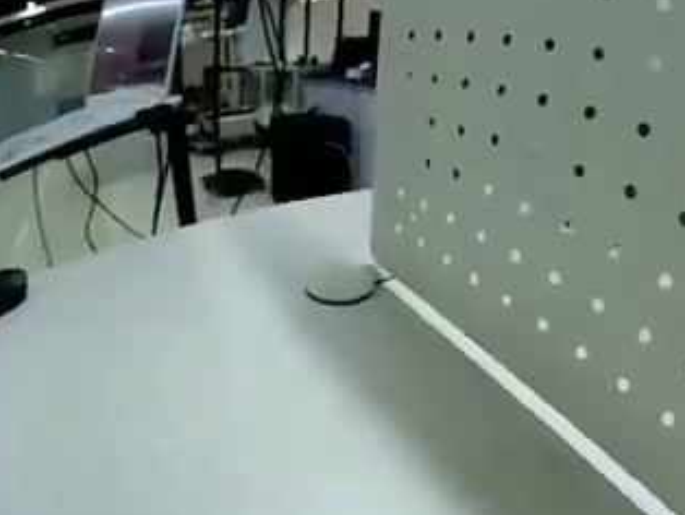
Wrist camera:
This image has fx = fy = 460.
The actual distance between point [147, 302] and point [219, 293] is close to 2.3in.
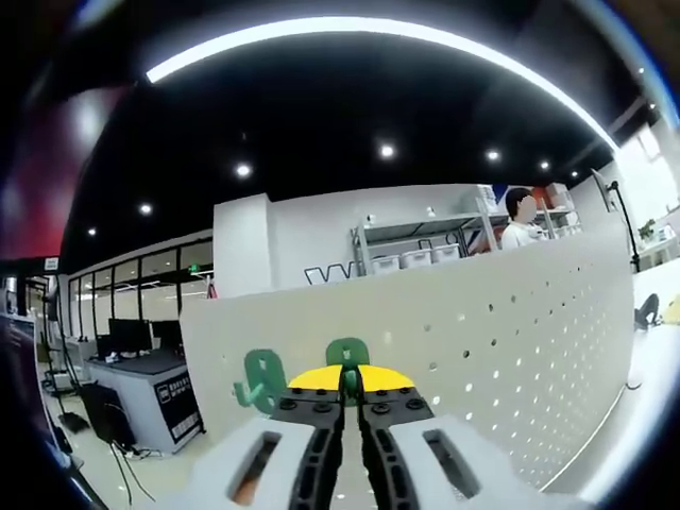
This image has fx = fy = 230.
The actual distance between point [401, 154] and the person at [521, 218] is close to 74.2in.
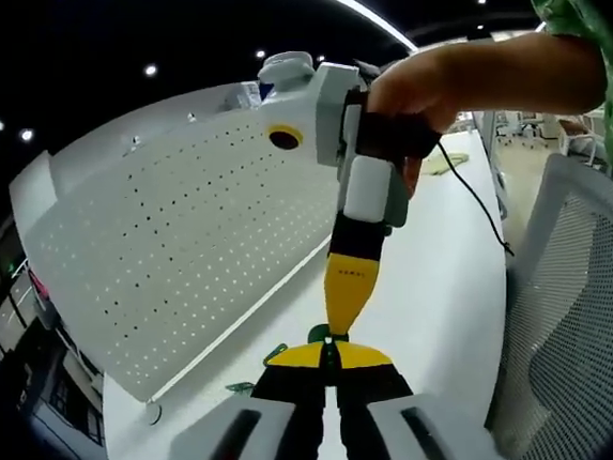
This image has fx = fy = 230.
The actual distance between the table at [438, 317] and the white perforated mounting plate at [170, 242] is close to 16.1in.
